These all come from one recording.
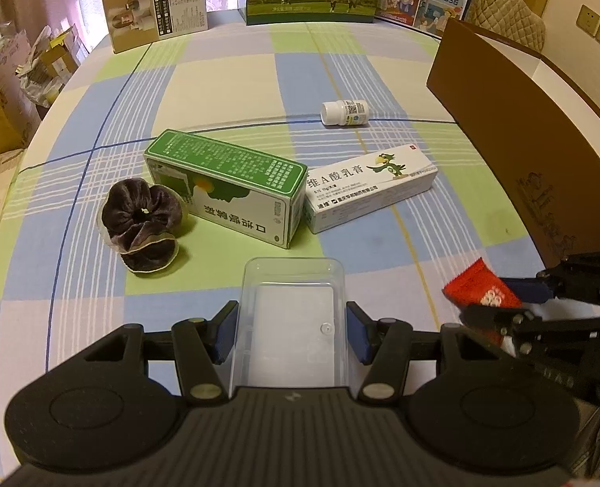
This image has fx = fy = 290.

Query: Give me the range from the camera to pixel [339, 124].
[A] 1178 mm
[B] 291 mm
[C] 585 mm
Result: B
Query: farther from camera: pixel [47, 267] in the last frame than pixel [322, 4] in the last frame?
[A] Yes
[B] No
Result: B
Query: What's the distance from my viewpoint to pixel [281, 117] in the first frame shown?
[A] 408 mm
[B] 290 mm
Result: B
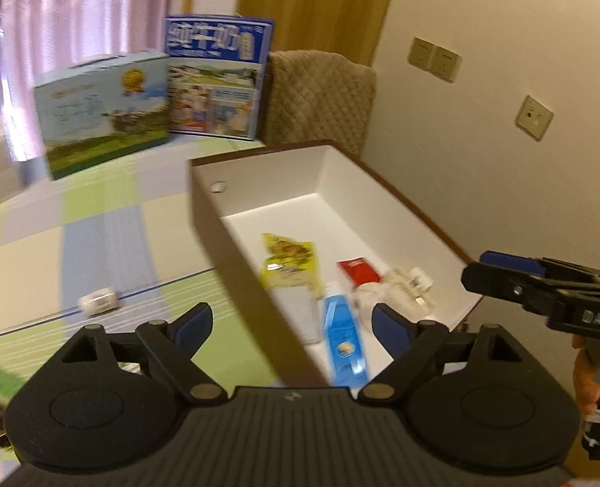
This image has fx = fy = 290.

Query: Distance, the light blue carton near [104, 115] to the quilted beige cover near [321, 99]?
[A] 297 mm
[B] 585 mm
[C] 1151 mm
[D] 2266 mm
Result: B
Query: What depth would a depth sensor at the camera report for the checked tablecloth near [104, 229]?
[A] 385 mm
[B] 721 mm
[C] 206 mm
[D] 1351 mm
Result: A
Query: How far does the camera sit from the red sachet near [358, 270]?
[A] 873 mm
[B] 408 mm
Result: B
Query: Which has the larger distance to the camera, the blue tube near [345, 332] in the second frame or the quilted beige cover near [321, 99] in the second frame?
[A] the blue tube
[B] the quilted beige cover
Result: B
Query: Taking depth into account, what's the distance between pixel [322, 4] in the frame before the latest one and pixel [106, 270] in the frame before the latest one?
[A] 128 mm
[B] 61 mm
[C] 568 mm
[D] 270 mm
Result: C
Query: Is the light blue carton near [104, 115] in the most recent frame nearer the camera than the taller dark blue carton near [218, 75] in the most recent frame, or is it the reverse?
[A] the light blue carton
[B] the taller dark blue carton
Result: A
